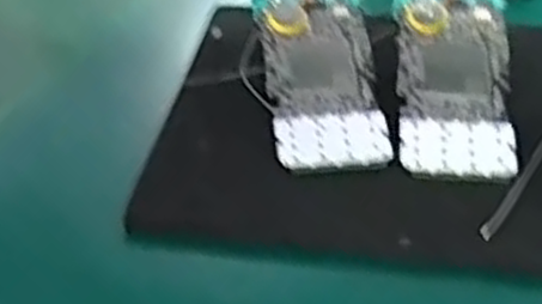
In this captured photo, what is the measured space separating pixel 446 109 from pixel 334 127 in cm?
6.9

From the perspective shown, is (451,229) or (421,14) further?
(421,14)

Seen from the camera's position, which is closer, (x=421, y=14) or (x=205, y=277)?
(x=205, y=277)

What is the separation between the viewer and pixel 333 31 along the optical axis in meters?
0.584

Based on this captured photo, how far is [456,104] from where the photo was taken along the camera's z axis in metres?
0.543

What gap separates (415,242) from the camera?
0.479 m

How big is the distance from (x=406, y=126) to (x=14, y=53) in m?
0.566

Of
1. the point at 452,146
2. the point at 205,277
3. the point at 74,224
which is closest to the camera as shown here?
the point at 205,277

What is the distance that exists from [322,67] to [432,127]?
0.081 m

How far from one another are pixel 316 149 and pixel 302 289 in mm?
93

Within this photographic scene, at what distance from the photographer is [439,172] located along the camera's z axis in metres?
0.518

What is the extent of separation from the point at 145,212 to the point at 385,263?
13.5 cm

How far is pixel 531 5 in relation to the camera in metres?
0.735

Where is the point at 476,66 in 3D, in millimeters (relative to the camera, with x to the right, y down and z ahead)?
(127, -53, 555)

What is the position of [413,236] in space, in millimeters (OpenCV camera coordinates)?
(76, 45, 479)

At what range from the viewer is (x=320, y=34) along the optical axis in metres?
0.584

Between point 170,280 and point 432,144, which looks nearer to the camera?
point 170,280

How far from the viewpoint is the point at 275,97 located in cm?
55.1

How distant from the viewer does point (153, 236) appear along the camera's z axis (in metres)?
0.492

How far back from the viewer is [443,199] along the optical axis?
499 millimetres

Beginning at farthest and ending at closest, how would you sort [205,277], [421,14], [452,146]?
[421,14] → [452,146] → [205,277]

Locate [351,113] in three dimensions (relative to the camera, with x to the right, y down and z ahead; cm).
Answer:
(4.9, -2.4, 54.8)
